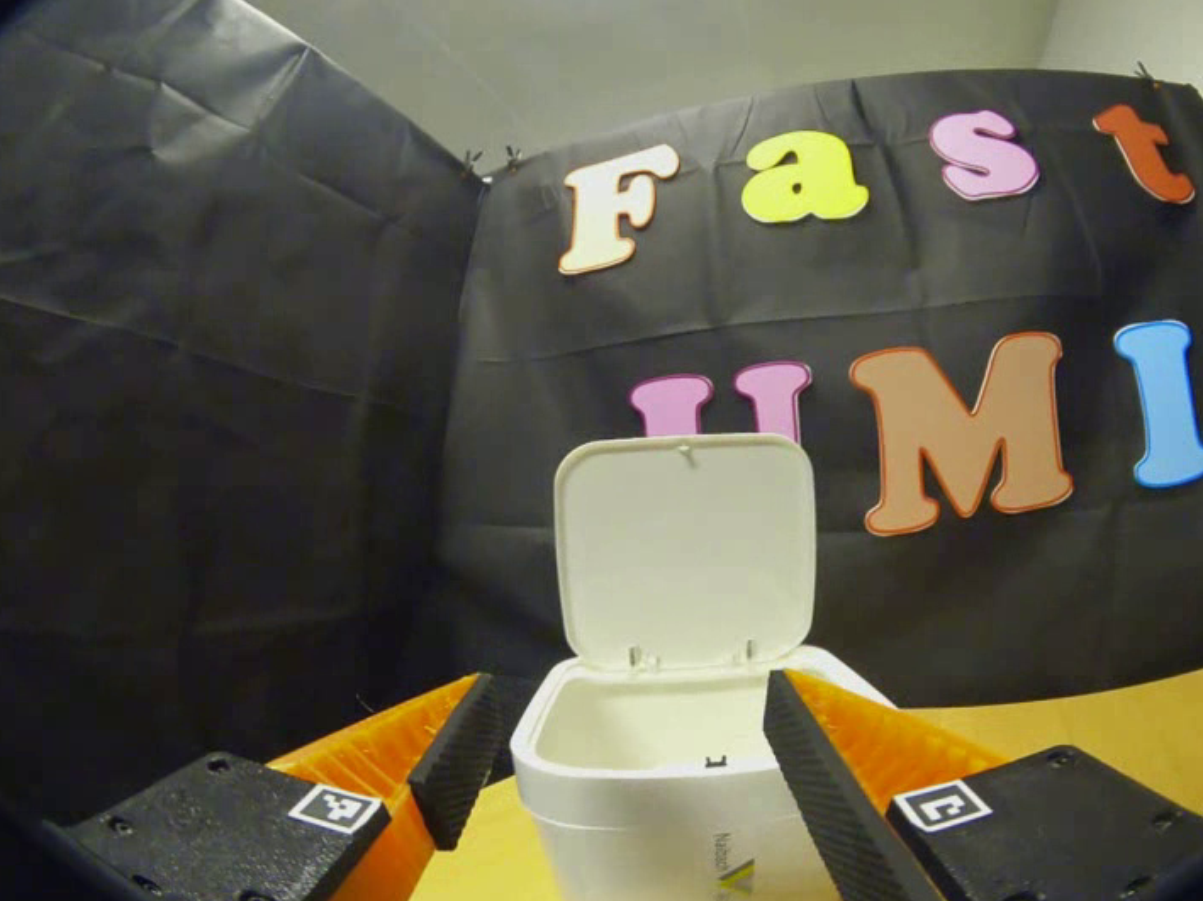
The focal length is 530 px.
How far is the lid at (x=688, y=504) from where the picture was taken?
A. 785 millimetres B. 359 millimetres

B.

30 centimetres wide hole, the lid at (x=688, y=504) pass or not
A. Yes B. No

A.

